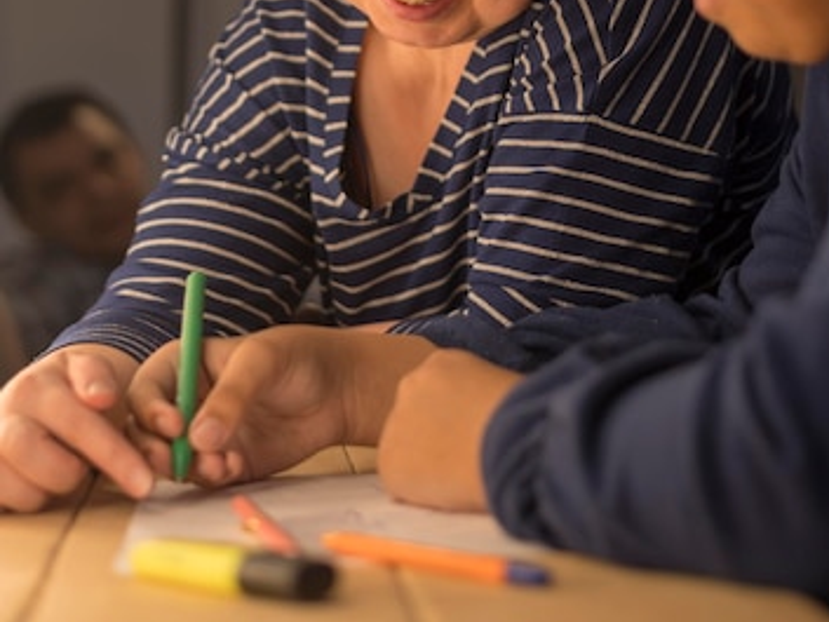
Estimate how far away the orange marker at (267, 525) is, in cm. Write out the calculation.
Edge pixels: (233, 497), (297, 553)
Real size across the line of sight ≈ 4.0 cm
Size in pixels = √((297 − 233)² + (553 − 497)²) = 85 px
Focal length ≈ 3580 px
Depth = focal length × real size / size in pixels = 3580 × 4.0 / 85 = 168.5 cm
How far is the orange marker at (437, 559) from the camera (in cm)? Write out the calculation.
Edge pixels: (322, 542), (552, 579)
Real size across the line of sight ≈ 10.4 cm
Size in pixels = √((552 − 322)² + (579 − 542)²) = 233 px
Depth = focal length × real size / size in pixels = 3580 × 10.4 / 233 = 159.8 cm
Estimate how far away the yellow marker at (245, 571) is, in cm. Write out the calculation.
Edge pixels: (128, 558), (336, 582)
Real size across the line of sight ≈ 9.3 cm
Size in pixels = √((336 − 128)² + (582 − 558)²) = 209 px
Depth = focal length × real size / size in pixels = 3580 × 9.3 / 209 = 159.3 cm
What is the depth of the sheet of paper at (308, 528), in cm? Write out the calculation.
Edge pixels: (117, 563), (528, 549)
Real size across the line of sight ≈ 19.6 cm
Size in pixels = √((528 − 117)² + (563 − 549)²) = 411 px
Depth = focal length × real size / size in pixels = 3580 × 19.6 / 411 = 170.7 cm
